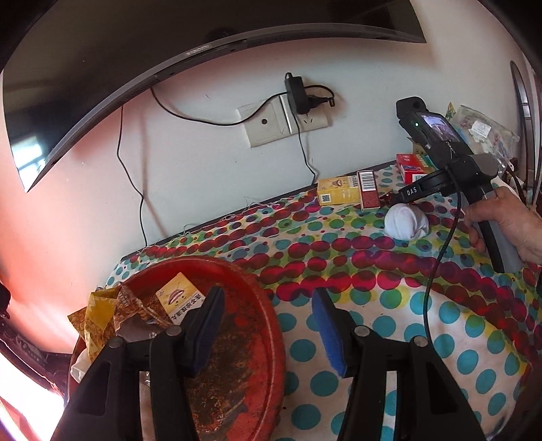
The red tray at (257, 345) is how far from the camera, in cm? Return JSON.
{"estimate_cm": 18.9}

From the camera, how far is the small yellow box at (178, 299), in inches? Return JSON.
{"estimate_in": 9.2}

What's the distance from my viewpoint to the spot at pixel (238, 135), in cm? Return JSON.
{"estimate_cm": 36.6}

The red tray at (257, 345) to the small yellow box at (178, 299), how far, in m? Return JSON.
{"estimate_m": 0.114}

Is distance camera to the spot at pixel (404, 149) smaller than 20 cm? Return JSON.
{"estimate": false}

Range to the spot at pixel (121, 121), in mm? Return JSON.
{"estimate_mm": 296}

